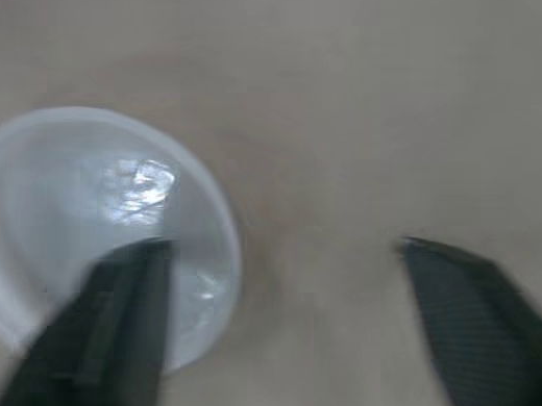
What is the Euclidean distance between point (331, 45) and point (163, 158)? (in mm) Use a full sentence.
Point (331, 45) and point (163, 158) sit about 45 millimeters from each other.
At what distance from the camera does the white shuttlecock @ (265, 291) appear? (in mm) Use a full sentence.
I can't see the white shuttlecock here.
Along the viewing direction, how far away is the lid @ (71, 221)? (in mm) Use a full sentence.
From where the picture was taken, the lid @ (71, 221) is about 101 millimeters away.
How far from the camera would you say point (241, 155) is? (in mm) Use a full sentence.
The distance from the camera to point (241, 155) comes out to 96 millimeters.
